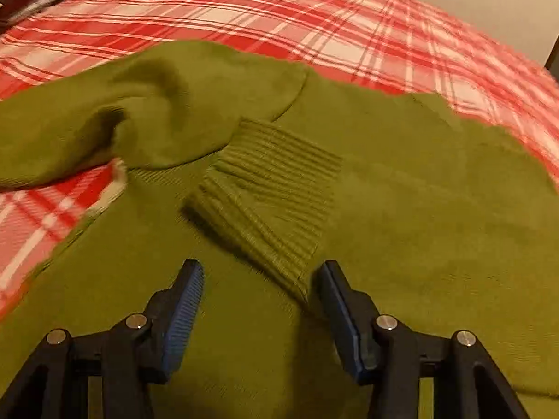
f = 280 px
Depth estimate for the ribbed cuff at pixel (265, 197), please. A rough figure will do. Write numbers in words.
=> Five inches.
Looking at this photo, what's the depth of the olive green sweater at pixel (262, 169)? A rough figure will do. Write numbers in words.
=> Six inches.
